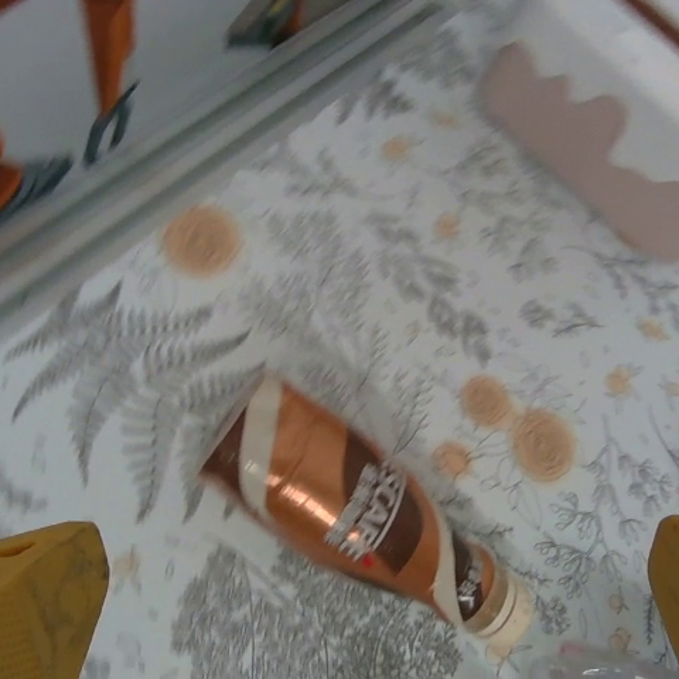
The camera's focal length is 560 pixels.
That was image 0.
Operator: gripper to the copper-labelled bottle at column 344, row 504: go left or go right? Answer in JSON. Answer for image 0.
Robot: {"estimate": "left"}
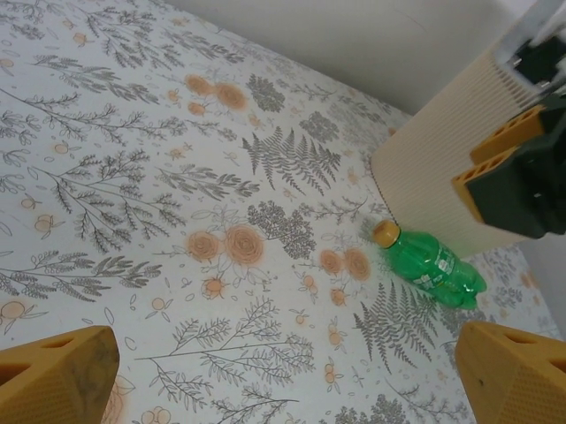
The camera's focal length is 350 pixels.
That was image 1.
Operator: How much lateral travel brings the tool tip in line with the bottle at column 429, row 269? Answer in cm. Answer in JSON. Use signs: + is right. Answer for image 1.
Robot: {"right_cm": 16.8}
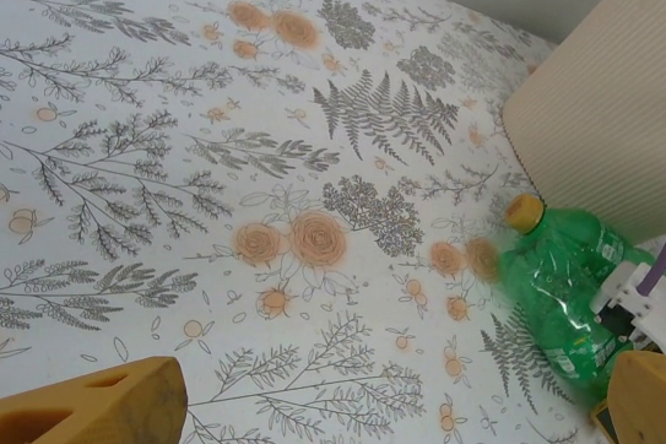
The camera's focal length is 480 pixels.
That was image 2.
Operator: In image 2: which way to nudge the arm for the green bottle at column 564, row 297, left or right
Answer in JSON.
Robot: {"estimate": "right"}
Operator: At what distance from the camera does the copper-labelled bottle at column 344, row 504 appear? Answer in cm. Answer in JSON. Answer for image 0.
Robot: {"estimate_cm": 21.5}
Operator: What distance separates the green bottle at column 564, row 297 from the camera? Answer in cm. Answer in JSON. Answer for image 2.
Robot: {"estimate_cm": 35.1}
